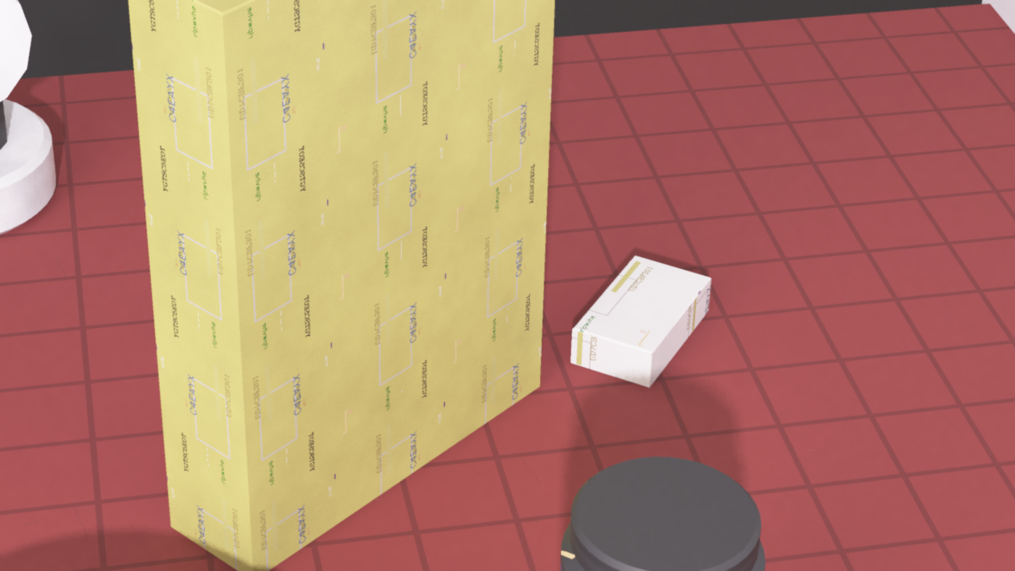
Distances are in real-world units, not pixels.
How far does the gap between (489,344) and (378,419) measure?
0.076m

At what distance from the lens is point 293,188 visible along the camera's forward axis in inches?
36.00

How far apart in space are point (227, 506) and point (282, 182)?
0.540ft

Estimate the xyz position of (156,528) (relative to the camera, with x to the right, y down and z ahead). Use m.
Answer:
(-0.161, 0.112, 1.031)

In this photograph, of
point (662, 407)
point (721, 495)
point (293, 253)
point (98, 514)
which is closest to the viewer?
point (721, 495)

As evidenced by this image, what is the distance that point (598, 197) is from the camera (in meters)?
1.276

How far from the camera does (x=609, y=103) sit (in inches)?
53.76

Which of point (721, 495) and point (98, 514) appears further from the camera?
point (98, 514)

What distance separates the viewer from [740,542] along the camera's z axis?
0.829 metres

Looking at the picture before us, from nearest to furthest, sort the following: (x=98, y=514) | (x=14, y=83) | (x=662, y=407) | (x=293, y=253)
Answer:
1. (x=293, y=253)
2. (x=98, y=514)
3. (x=662, y=407)
4. (x=14, y=83)

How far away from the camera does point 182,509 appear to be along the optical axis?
3.336ft

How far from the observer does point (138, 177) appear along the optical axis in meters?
1.283

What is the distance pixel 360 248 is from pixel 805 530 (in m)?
0.250

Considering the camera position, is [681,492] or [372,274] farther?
[372,274]

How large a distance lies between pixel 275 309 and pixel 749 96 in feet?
1.704

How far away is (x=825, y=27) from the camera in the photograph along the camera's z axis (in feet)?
4.770

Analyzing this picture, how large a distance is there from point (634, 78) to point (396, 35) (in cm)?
48.2

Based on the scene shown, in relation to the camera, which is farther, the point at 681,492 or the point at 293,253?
the point at 293,253

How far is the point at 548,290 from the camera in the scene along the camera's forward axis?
3.930 ft

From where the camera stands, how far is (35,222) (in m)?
1.241

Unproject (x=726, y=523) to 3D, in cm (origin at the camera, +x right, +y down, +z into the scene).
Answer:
(8.2, 8.9, 83.8)

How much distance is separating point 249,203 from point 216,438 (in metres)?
0.126

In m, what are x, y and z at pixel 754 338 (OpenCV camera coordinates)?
(0.128, 0.027, 1.166)
